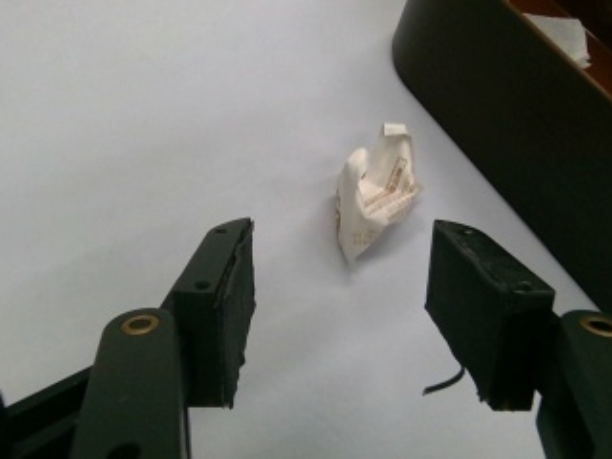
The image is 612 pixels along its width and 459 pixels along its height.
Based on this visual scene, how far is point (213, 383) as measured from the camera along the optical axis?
0.073 m

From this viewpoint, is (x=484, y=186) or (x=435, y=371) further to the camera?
(x=484, y=186)

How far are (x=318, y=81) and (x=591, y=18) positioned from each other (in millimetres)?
165

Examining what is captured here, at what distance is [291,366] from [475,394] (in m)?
0.066

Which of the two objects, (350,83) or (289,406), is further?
(350,83)

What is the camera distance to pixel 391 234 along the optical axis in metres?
0.170

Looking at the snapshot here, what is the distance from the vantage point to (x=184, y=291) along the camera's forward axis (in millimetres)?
70

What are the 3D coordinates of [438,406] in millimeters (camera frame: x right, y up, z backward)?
(46, -62, -144)

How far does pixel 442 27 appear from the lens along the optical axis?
170 mm

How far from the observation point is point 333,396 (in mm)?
141

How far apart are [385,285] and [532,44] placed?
0.325ft

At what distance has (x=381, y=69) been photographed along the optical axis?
20.8cm

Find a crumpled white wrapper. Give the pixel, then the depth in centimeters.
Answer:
(375, 192), 15.6 centimeters

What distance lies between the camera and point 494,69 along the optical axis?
15.8cm

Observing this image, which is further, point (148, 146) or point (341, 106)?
point (341, 106)

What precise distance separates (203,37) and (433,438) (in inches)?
7.85

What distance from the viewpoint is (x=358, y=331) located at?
15.1cm

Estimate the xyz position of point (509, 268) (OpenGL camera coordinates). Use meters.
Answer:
(0.037, -0.007, -0.075)
